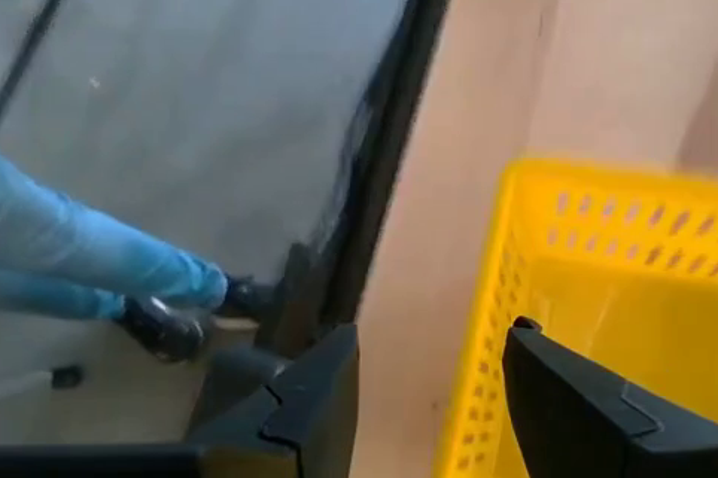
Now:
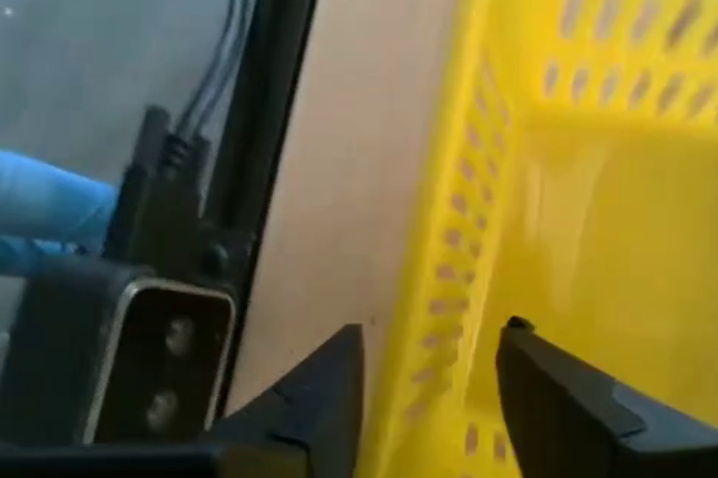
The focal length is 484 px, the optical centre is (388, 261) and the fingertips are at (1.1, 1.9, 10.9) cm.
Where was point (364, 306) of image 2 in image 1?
[427, 395]
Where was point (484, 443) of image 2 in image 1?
out of view
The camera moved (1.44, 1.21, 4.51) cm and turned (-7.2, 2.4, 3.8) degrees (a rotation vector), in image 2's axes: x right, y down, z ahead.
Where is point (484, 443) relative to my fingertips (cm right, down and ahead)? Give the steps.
Match in image 1: out of view, so can't triangulate
Depth ~ 12.8 cm
Right of the camera = (x - centre x) * depth / focal length = (484 - 388) * 12.8 / 484 = 2.5 cm
Down from the camera = (y - centre y) * depth / focal length = (443 - 261) * 12.8 / 484 = 4.8 cm
From the fingertips = (right, down, depth) - fingertips = (2.5, 4.8, 12.8) - (1.1, 1.9, 10.9) = (1.4, 2.9, 1.9) cm
Between the fingers? no
